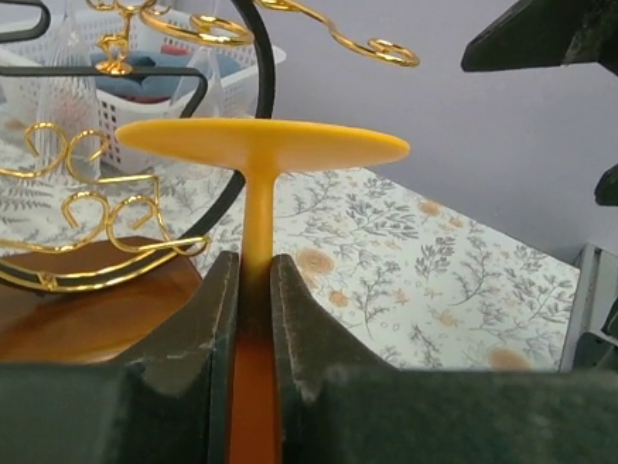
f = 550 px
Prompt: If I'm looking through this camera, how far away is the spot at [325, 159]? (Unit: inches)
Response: 5 in

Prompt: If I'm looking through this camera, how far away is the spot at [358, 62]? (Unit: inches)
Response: 31 in

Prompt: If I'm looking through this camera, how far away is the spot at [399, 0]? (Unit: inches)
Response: 29 in

